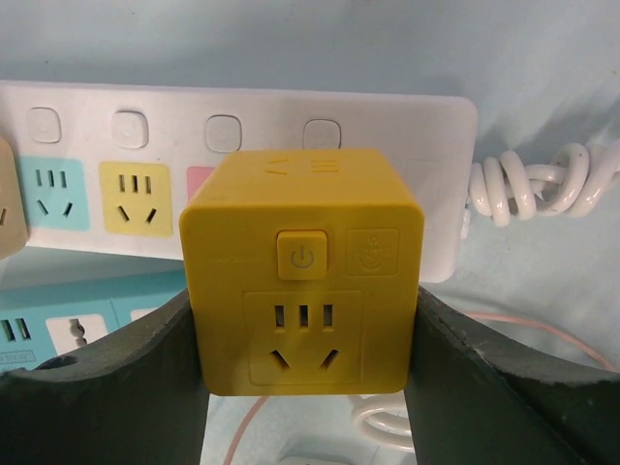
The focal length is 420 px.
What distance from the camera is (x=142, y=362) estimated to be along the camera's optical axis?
0.248 ft

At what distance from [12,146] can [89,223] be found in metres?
0.048

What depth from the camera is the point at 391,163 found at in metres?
0.171

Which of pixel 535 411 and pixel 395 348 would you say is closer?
pixel 535 411

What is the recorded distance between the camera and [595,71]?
0.178m

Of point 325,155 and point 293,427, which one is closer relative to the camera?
point 325,155

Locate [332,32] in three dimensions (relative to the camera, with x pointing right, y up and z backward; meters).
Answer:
(0.010, 0.090, -0.186)

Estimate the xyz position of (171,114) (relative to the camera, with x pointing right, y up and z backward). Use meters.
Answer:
(-0.058, 0.050, -0.176)

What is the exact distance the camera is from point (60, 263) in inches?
9.33

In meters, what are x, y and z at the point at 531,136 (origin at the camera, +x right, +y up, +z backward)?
(0.100, 0.044, -0.189)

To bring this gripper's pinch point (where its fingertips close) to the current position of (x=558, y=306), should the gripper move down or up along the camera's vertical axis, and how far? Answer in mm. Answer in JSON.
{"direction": "down", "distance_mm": 20}

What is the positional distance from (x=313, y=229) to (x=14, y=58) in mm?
206

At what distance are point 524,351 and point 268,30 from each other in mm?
170

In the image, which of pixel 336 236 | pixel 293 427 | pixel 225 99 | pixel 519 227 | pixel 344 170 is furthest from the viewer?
pixel 293 427

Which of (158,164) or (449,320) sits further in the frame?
(158,164)

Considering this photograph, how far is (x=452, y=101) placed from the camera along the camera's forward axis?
6.47 inches

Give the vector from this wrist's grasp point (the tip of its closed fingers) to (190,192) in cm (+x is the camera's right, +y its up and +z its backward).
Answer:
(-5.1, 3.5, -3.4)

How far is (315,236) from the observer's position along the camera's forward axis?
9.5cm

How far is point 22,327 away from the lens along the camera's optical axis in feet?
0.715

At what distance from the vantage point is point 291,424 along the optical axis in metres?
0.251

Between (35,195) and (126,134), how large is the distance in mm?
57

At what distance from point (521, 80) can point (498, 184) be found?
51 mm

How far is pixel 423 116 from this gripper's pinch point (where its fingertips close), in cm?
8.1

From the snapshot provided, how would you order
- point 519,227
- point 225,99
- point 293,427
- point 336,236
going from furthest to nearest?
point 293,427 > point 519,227 > point 225,99 > point 336,236

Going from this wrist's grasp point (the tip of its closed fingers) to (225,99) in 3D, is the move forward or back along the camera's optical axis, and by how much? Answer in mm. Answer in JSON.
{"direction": "forward", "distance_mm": 22}

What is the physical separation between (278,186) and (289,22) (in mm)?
116

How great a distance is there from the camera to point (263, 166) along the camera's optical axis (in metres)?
0.126
